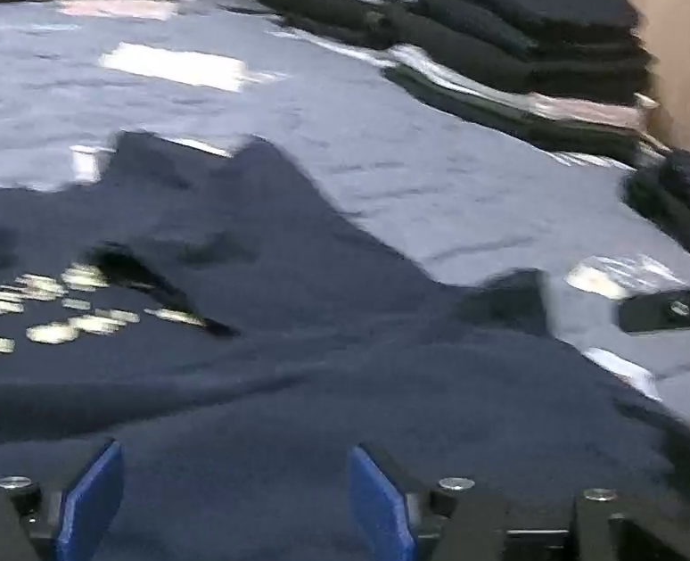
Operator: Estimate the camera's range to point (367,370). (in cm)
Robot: 29.8
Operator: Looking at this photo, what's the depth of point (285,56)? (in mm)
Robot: 1080
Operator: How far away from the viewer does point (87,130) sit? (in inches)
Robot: 23.3
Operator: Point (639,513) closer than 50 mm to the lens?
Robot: Nope.
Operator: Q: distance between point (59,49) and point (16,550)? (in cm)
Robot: 97.0
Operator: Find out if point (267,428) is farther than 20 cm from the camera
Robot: Yep.
